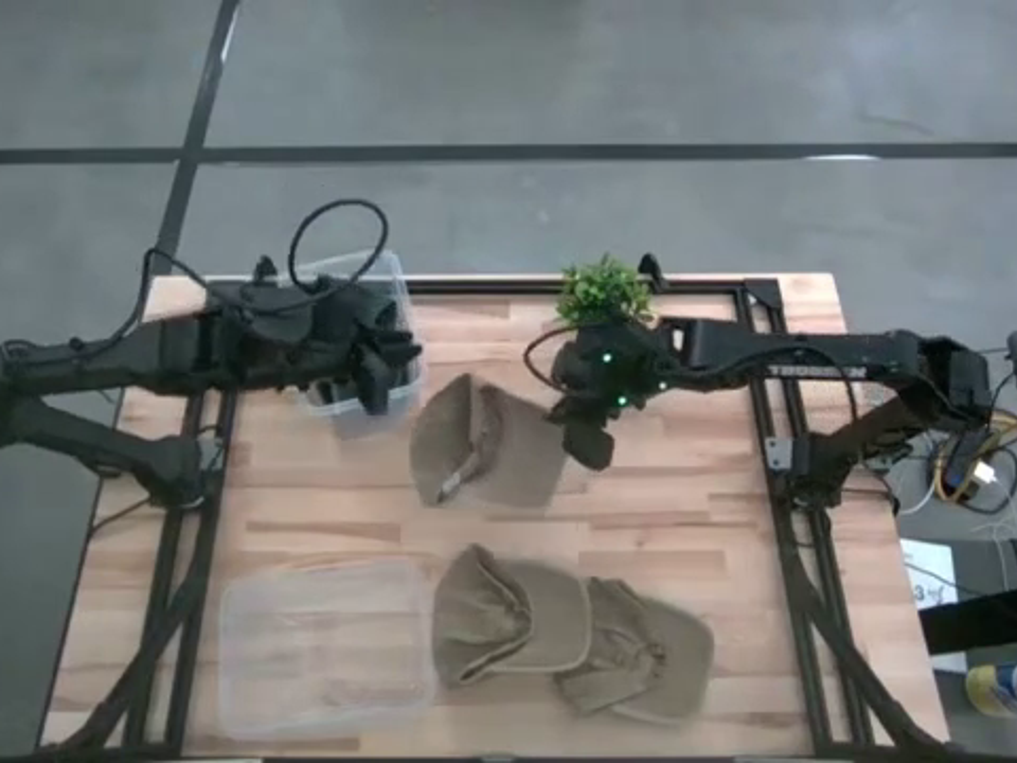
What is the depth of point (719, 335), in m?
0.723
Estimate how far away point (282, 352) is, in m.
0.629
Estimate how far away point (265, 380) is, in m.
0.676
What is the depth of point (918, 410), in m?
0.674
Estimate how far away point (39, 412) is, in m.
0.754
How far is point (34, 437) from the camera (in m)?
0.745
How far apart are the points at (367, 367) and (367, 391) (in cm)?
2.3
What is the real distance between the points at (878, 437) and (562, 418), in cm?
37.0
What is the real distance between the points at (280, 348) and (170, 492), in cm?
41.0
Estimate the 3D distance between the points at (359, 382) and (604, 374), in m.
0.305
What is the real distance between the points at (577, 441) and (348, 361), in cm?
28.2
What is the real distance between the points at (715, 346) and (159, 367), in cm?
55.7
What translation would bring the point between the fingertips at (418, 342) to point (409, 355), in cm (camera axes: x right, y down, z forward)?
-0.7, 1.6, -2.4
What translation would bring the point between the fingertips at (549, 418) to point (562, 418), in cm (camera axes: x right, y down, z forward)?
1.4, -0.2, -3.1
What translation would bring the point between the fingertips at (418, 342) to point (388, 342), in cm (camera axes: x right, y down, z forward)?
-3.4, 0.0, -0.4
